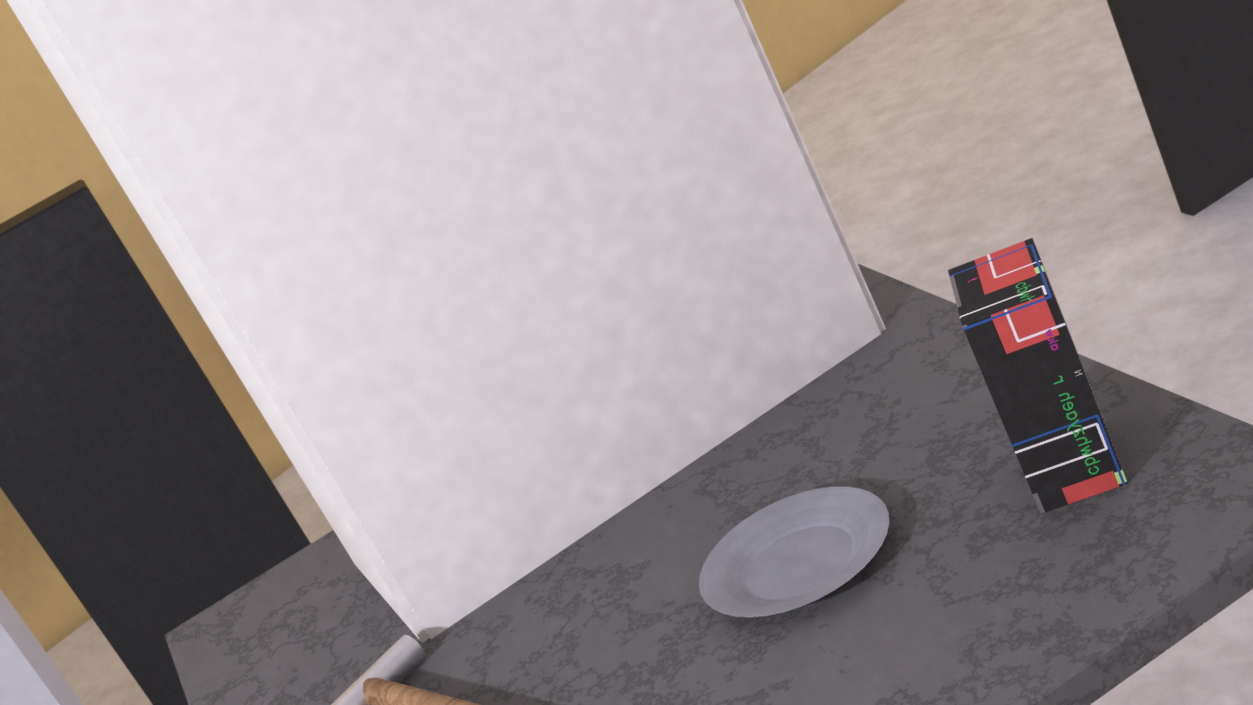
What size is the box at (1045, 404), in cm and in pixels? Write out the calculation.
Actual size: about 18.8 cm
Edges: (987, 255), (1082, 498)
Size in pixels = sqrt((1082 - 987)^2 + (498 - 255)^2) = 261 px
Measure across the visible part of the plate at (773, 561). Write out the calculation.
Actual size: about 15.6 cm
Edges: (702, 597), (885, 506)
Size in pixels = sqrt((885 - 702)^2 + (597 - 506)^2) = 204 px
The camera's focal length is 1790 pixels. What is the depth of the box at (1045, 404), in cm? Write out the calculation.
Depth = focal length * actual size / size in pixels = 1790 * 18.8 / 261 = 128.9 cm
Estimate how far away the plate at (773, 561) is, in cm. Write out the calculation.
Depth = focal length * actual size / size in pixels = 1790 * 15.6 / 204 = 136.9 cm
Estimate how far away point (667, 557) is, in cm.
148.2
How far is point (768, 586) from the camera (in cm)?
137.2
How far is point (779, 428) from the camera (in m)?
1.587
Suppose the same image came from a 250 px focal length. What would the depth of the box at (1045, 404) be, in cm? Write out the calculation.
Depth = focal length * actual size / size in pixels = 250 * 18.8 / 261 = 18.0 cm
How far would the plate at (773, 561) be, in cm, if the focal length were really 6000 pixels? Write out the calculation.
Depth = focal length * actual size / size in pixels = 6000 * 15.6 / 204 = 458.8 cm
